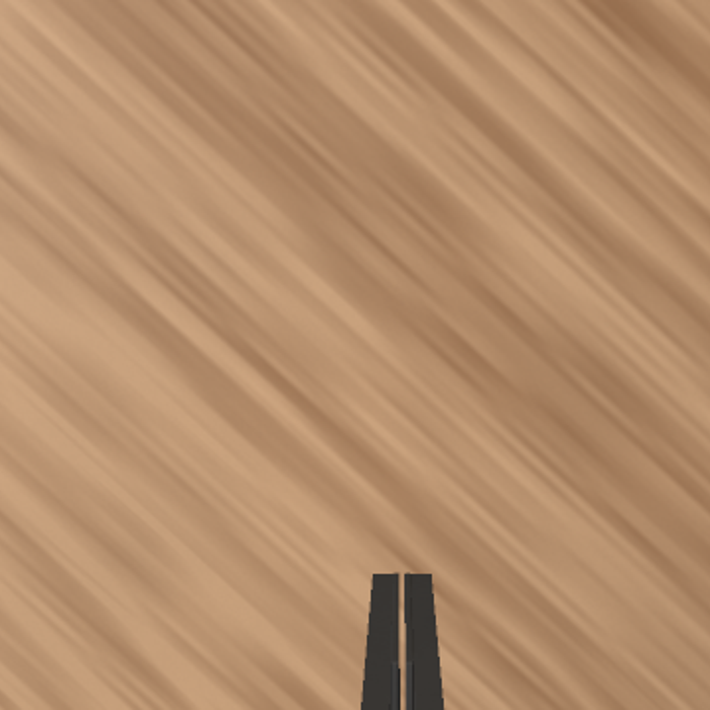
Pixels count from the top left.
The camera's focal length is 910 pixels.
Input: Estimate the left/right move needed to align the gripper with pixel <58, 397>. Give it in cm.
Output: left: 6.8 centimeters
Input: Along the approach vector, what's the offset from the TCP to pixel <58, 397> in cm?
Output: 4.8 centimeters
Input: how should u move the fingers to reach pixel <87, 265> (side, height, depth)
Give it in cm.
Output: left: 6.1 centimeters, up: 5.4 centimeters, forward: 4.8 centimeters
